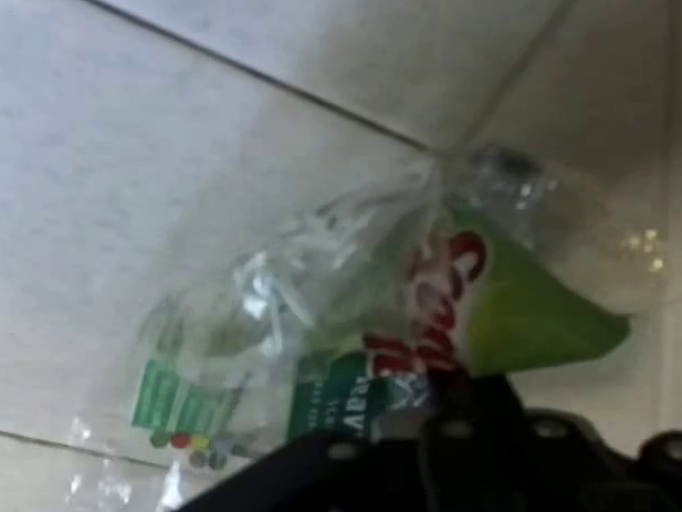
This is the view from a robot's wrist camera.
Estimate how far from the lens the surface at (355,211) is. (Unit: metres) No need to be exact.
About 0.16m from the camera.

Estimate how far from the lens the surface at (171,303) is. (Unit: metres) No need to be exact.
About 0.17m from the camera.

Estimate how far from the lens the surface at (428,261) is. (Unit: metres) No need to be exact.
About 0.15m from the camera.

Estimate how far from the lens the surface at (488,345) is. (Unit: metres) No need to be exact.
About 0.15m from the camera.

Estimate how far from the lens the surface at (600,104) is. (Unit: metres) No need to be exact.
About 0.16m from the camera.

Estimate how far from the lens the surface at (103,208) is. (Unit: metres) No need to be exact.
About 0.15m from the camera.

